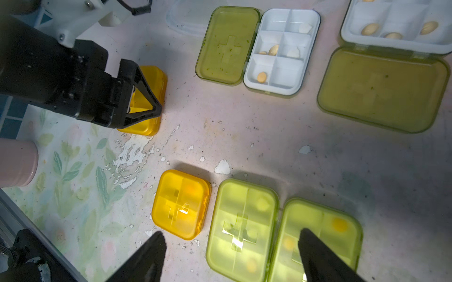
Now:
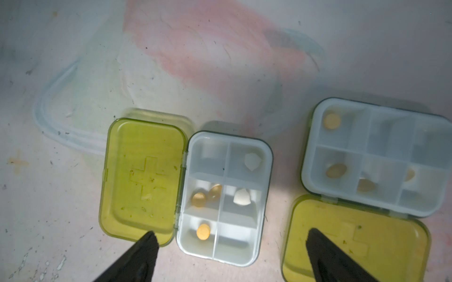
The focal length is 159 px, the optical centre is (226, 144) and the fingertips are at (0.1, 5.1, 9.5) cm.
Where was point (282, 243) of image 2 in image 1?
[319, 88]
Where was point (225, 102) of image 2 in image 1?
out of view
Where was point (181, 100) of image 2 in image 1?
out of view
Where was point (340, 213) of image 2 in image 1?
[370, 66]
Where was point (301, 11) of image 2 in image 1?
out of view
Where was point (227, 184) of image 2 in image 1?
[284, 41]
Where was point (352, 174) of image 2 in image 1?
[382, 28]
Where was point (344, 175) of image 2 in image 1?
[375, 32]
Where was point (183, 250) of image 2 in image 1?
[247, 85]
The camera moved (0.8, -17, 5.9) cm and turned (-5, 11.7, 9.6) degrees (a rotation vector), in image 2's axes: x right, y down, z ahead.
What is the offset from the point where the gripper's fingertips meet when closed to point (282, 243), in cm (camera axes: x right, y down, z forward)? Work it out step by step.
In image 1: (319, 88)
Lens distortion: small
Without the rotation = (319, 88) rotated by (5, -11.7, -9.6) degrees = (271, 66)
Parallax in y = 66 - 243 = -177 px
Pixels from centre = 66 - 144 = -78 px
Depth = (focal length * move down - pixels from centre * move ahead) / parallax = (159 * (-17) - (-78) * 5.9) / (-177) = (-2703 - (-460.2)) / (-177) = -2242.8 / (-177) = 12.7 cm
Right of the camera ~ 4.4 cm
Down from the camera ~ 7.4 cm
Offset = (right, down, depth) - fingertips = (4.4, 7.4, 12.7) - (0.1, 5.1, 9.5) = (4.3, 2.3, 3.2) cm
Between the fingers? no
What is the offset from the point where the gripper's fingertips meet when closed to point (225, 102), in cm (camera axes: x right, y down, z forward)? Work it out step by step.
In image 1: out of view, so can't triangulate
Depth ~ 14.1 cm
Right of the camera ~ -0.1 cm
Down from the camera ~ -3.5 cm
Offset = (right, down, depth) - fingertips = (-0.1, -3.5, 14.1) - (0.1, 5.1, 9.5) = (-0.2, -8.6, 4.6) cm
Between the fingers? no
